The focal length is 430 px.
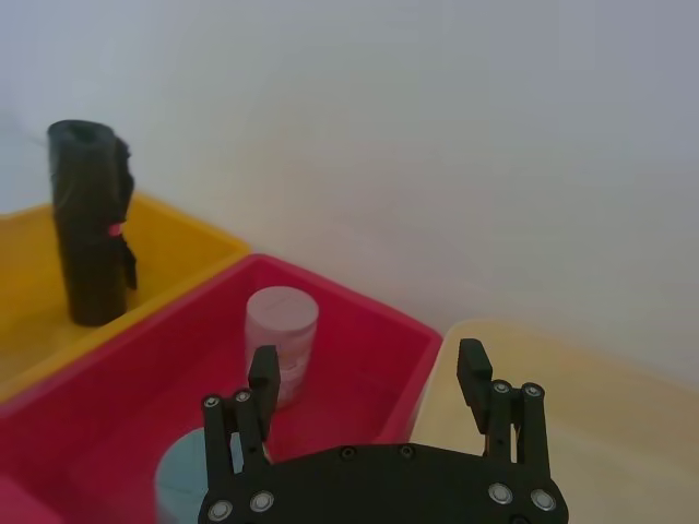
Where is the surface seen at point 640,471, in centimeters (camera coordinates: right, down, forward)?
(23.1, 16.7, 33.9)

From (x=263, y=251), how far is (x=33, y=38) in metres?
0.424

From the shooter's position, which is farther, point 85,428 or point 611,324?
point 611,324

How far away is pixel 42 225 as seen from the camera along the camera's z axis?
1.209ft

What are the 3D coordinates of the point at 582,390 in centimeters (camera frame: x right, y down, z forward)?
(18.6, 10.3, 34.2)

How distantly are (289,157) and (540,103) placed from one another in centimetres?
23.2

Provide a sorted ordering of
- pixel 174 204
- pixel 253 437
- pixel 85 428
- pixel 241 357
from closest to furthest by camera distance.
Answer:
pixel 253 437 → pixel 85 428 → pixel 241 357 → pixel 174 204

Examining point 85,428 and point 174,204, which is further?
point 174,204

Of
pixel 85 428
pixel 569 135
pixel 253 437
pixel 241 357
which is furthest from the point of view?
pixel 241 357

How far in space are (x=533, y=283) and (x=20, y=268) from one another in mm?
441

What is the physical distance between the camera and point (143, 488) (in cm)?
25.7

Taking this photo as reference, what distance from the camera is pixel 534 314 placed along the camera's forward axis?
381 millimetres

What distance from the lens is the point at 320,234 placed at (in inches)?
17.69

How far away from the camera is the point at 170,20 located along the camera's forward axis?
426 millimetres

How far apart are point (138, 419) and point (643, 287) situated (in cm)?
38.7

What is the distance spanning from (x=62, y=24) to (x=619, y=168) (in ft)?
2.022

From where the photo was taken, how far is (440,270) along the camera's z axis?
40.3 centimetres

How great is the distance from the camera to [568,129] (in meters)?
0.309

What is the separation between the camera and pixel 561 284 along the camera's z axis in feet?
1.181

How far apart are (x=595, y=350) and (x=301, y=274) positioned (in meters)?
0.262

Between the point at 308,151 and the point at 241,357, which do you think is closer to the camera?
the point at 241,357

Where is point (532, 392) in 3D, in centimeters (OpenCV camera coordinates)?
(6.2, 4.5, 14.6)

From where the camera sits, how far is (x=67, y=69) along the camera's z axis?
0.546 metres
